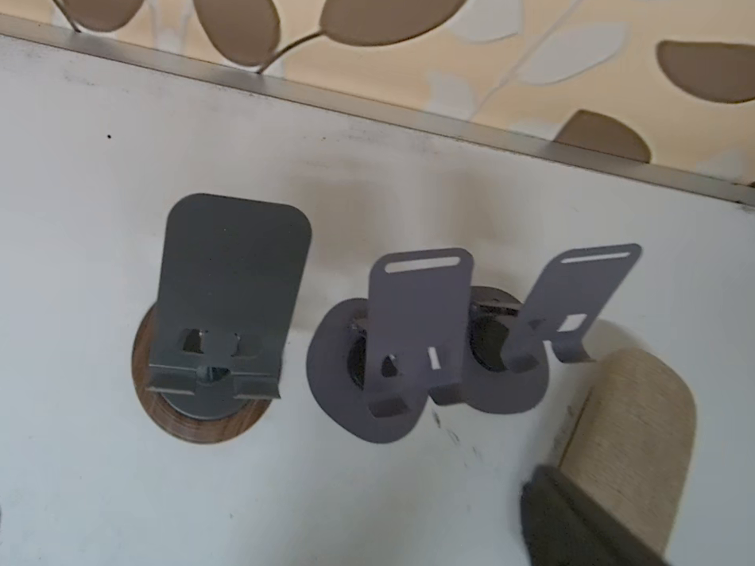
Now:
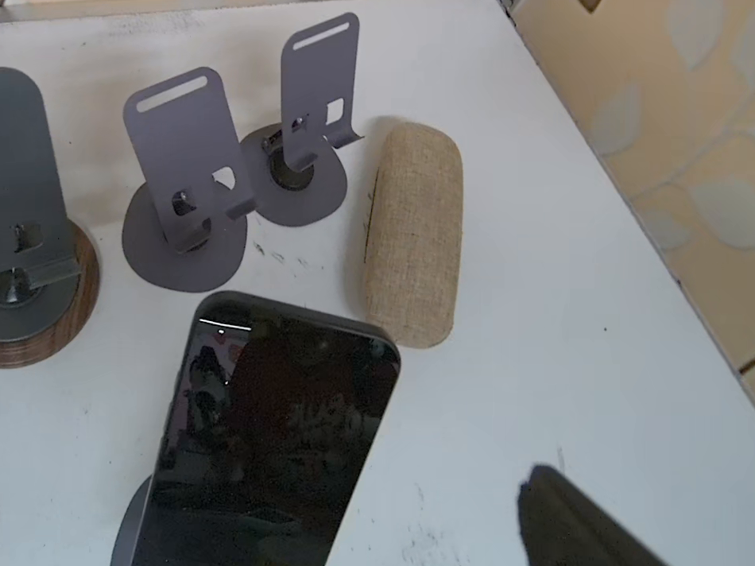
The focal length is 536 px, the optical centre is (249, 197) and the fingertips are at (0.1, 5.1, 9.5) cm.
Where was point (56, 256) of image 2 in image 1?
[261, 370]
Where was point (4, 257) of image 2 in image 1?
[220, 357]
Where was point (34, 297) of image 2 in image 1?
[224, 390]
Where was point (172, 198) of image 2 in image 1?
[383, 359]
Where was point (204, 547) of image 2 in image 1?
out of view
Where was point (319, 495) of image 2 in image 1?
out of view
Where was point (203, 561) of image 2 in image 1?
out of view
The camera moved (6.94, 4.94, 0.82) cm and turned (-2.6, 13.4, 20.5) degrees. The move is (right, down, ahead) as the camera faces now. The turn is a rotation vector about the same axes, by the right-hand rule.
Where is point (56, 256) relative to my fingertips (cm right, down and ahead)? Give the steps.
In image 1: (261, 370)
Lens distortion: small
Corrected for the turn = (261, 370) rotated by (2.6, -13.4, -20.5) degrees = (193, 353)
Parallax in x = 193 − 56 = 137 px
Pixels from centre = 193 − 249 = -56 px
Depth = (focal length × move right − pixels from centre × move ahead) ÷ parallax = (536 × 6.94 − (-56) × 0.82) ÷ 137 = (3719.84 − (-45.92)) ÷ 137 = 3765.76 ÷ 137 = 27.5 cm
Right of the camera ≈ -9.9 cm
Down from the camera ≈ 2.8 cm
From the fingertips = (right, down, depth) − fingertips = (-9.9, 2.8, 27.5) − (0.1, 5.1, 9.5) = (-10.0, -2.3, 18.0) cm
Between the fingers? no
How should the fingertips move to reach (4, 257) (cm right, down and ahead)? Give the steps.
In image 1: (220, 357)
Lens distortion: small
Corrected for the turn = (220, 357) rotated by (2.6, -13.4, -20.5) degrees = (150, 358)
Parallax in x = 150 − 4 = 146 px
Pixels from centre = 150 − 249 = -99 px
Depth = (focal length × move right − pixels from centre × move ahead) ÷ parallax = (536 × 6.94 − (-99) × 0.82) ÷ 146 = (3719.84 − (-81.18)) ÷ 146 = 3801.02 ÷ 146 = 26.0 cm
Right of the camera ≈ -12.0 cm
Down from the camera ≈ 2.8 cm
From the fingertips = (right, down, depth) − fingertips = (-12.0, 2.8, 26.0) − (0.1, 5.1, 9.5) = (-12.1, -2.3, 16.5) cm
Between the fingers? no
